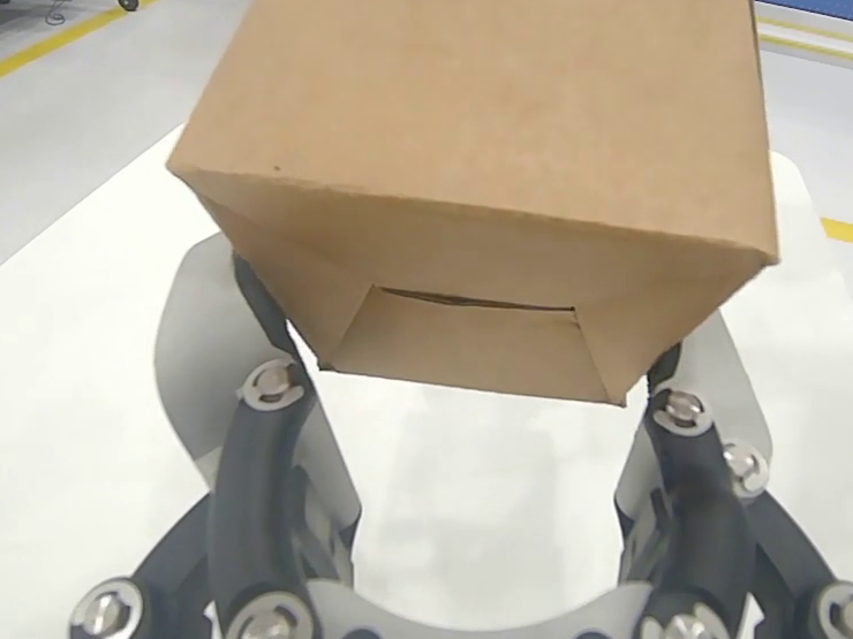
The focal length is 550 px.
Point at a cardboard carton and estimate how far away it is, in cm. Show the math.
Position in the image: (476, 131)
Edge pixels: (204, 92), (768, 165)
Apparent size = √((768 - 204)² + (165 - 92)²) = 569 px
Real size ≈ 8.2 cm
Distance from the camera = focal length × real size / apparent size = 550 × 8.2 / 569 = 7.9 cm
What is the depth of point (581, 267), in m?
0.082
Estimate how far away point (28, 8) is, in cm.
207.2
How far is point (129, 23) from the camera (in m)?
2.054
